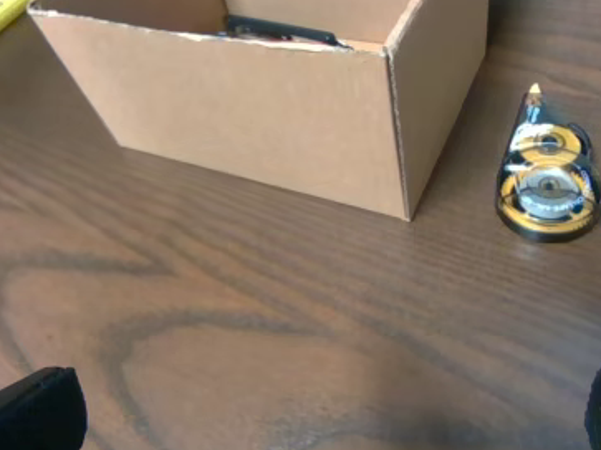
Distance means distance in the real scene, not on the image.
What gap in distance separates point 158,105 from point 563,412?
0.751 feet

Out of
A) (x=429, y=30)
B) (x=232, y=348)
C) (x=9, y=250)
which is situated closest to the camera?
(x=429, y=30)

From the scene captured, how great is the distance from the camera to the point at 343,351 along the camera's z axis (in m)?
0.227

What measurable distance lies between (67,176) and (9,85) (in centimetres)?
13.7

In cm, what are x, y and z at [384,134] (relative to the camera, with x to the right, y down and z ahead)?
(3.4, -3.7, 21.5)

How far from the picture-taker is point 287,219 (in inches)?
10.91

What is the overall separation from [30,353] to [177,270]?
7.8 cm

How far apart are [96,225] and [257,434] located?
15.5 centimetres

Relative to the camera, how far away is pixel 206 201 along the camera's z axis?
29.7cm

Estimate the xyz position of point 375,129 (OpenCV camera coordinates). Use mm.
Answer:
(30, -38, 215)

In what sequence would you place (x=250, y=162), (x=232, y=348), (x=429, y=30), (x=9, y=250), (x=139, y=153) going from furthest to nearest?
(x=139, y=153)
(x=9, y=250)
(x=250, y=162)
(x=232, y=348)
(x=429, y=30)

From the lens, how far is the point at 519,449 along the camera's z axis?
0.190 m

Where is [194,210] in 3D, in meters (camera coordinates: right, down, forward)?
(-0.057, -0.008, 0.295)

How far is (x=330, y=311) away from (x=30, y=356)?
14.5cm

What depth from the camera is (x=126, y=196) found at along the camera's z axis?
0.314 metres

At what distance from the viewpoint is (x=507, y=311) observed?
22.1 centimetres

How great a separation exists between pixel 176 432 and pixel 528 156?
20.0 centimetres

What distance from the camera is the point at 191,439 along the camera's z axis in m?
0.220

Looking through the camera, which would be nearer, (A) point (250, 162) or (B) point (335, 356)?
(B) point (335, 356)

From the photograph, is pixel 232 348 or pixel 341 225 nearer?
pixel 232 348

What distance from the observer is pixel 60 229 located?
30.9 cm

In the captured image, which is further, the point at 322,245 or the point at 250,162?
the point at 250,162

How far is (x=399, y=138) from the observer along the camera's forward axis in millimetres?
213
